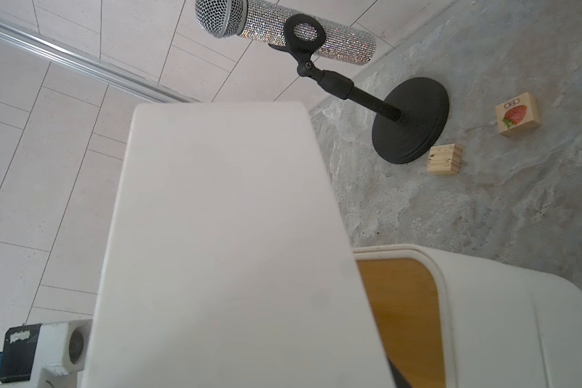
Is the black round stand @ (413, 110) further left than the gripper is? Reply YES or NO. NO
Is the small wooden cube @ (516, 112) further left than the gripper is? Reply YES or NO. NO
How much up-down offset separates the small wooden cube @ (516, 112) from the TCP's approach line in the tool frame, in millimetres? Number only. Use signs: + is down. -3
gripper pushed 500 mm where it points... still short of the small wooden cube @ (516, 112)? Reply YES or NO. NO
